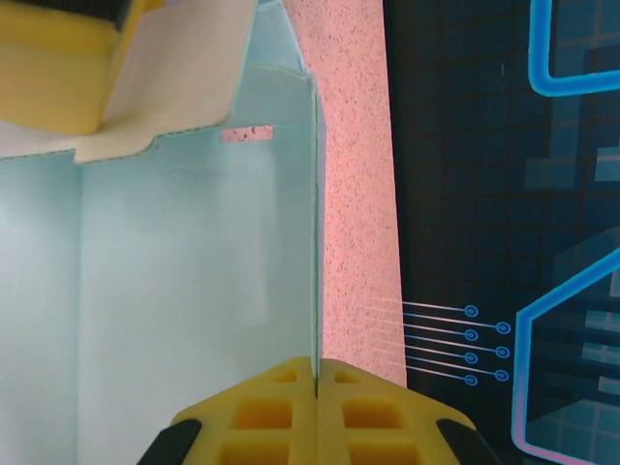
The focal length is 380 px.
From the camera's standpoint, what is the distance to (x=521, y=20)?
378 mm

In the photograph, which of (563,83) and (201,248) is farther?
(563,83)

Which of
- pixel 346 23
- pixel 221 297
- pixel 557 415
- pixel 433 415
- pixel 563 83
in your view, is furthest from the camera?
pixel 557 415

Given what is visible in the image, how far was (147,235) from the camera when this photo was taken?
0.164 metres

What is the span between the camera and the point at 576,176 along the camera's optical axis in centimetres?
39.8

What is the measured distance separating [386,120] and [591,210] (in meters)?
0.241

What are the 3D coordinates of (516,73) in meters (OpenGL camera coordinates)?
(0.216, 0.172, -0.395)

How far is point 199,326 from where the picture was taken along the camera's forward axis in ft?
0.531

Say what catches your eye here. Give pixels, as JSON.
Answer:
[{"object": "panel", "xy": [316, 242]}]

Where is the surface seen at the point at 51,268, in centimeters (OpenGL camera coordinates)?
(-10.6, -1.3, -15.3)

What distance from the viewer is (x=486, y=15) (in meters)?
0.391

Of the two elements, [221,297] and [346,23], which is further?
[346,23]

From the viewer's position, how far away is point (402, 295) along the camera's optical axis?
54.9 cm

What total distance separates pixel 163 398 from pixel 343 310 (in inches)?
8.85

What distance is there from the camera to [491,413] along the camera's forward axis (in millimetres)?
537

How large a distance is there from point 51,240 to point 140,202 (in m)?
0.037

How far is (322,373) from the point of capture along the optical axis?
0.263 ft

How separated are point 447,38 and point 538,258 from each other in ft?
0.893
